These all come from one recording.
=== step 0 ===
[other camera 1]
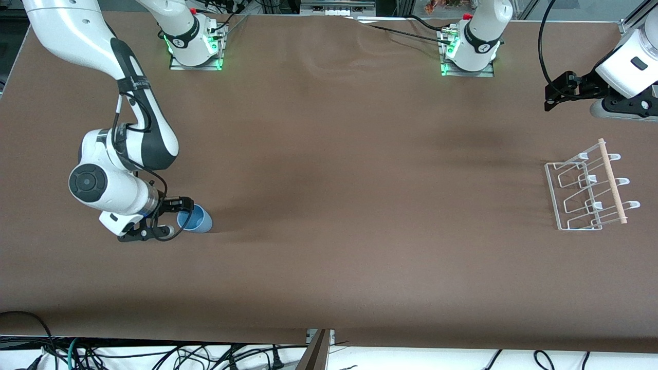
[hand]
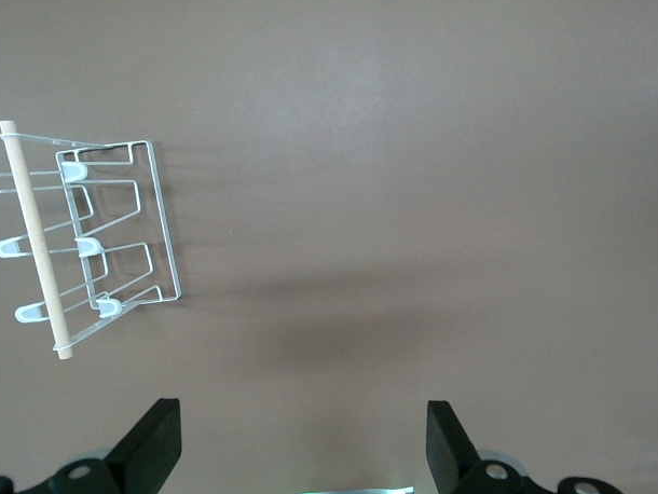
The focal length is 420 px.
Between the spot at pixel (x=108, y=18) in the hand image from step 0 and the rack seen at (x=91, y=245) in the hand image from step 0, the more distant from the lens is the spot at pixel (x=108, y=18) in the hand image from step 0.
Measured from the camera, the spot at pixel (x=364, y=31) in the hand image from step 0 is 54.3 centimetres away.
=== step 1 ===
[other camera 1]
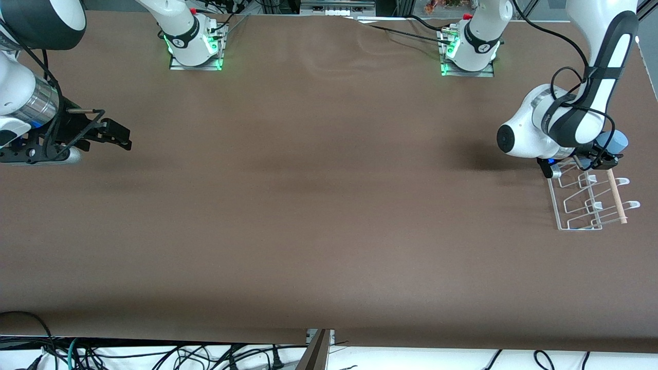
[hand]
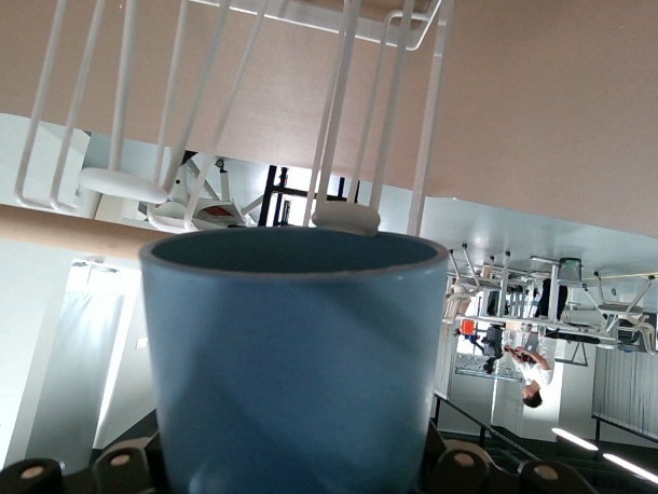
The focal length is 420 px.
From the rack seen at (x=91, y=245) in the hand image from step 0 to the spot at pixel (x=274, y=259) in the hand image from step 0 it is 23.7 centimetres.
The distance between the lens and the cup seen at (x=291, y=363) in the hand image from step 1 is 8.0 centimetres.
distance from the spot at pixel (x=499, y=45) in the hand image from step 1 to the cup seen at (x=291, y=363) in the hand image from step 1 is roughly 25.7 centimetres
